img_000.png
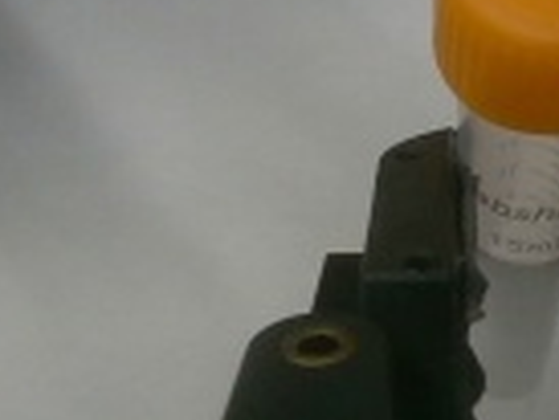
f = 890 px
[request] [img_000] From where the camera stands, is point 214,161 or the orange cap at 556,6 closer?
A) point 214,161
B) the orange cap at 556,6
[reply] B
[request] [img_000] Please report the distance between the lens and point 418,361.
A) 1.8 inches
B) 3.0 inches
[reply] B
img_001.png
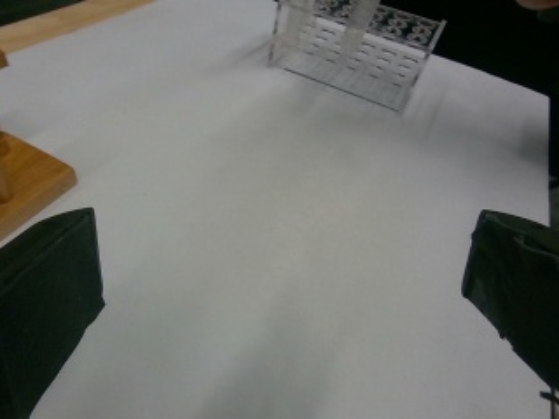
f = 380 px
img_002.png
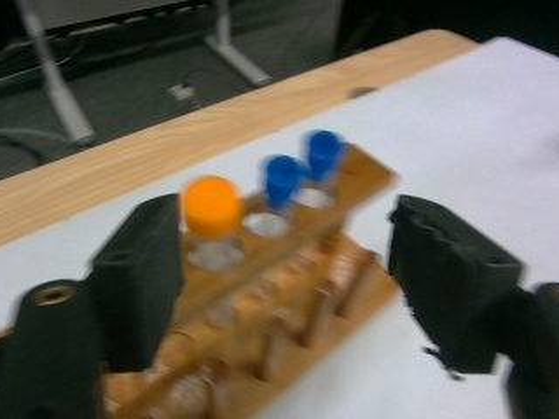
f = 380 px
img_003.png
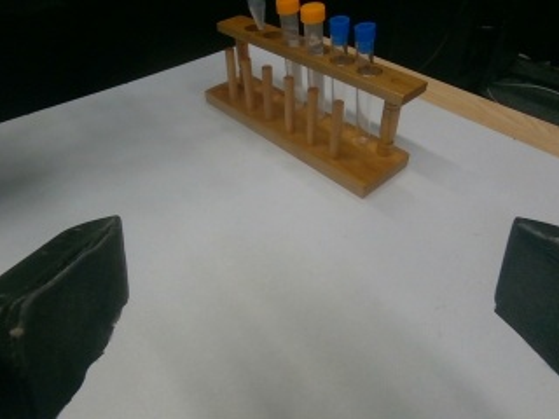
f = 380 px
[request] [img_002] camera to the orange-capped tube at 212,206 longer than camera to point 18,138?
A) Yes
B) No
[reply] B
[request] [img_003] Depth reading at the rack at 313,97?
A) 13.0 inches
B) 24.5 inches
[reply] A
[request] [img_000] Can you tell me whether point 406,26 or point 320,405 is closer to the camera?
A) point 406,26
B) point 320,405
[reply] B
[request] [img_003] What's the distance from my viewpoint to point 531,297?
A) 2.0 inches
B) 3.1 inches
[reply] B
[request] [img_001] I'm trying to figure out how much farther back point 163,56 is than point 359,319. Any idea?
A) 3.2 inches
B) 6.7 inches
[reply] B
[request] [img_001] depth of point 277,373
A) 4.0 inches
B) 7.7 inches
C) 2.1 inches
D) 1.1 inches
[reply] B
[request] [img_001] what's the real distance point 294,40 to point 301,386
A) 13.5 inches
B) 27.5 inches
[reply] A
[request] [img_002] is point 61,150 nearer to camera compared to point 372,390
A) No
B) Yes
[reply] A
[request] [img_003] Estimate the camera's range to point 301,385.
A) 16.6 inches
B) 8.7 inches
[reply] B
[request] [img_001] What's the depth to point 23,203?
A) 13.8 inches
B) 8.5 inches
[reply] B
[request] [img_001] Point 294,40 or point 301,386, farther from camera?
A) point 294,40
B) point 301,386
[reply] A
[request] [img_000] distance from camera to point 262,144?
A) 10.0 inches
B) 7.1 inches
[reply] A
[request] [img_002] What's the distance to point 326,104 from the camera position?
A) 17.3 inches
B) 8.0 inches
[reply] A
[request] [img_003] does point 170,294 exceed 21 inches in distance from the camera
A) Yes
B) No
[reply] B
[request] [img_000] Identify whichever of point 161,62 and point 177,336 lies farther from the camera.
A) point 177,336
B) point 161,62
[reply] B
